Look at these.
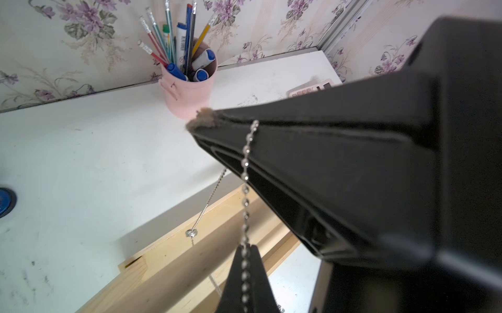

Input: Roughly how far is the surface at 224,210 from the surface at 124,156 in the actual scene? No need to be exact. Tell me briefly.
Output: Around 21 centimetres, point to point.
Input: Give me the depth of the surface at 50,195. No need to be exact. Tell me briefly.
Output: Looks like 27 centimetres.
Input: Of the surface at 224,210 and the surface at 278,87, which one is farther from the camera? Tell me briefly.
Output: It would be the surface at 278,87.
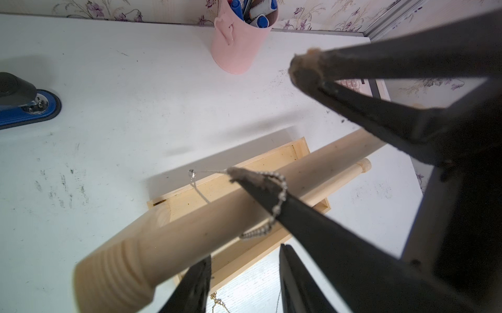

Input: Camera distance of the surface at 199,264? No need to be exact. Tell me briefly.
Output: Roughly 8 centimetres from the viewpoint.
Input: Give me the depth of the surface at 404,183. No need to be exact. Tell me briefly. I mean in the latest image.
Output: That's 53 centimetres.
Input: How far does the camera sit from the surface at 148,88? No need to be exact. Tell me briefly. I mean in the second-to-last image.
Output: Its depth is about 37 centimetres.
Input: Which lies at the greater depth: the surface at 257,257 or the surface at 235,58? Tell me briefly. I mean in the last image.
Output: Looks like the surface at 235,58.
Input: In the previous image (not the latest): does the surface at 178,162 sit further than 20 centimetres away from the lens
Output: Yes
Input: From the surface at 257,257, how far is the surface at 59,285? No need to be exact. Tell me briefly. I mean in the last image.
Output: About 26 centimetres.
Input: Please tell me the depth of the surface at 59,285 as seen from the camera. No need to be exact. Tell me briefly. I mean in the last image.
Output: Roughly 22 centimetres from the viewpoint.
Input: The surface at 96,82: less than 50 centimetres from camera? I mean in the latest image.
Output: Yes
